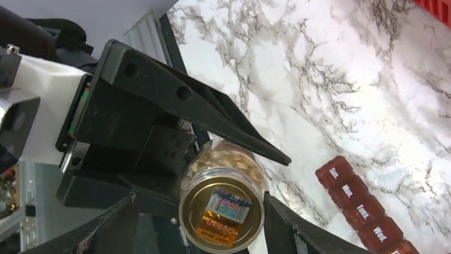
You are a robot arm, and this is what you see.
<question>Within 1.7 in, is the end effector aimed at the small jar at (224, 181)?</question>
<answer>Yep</answer>
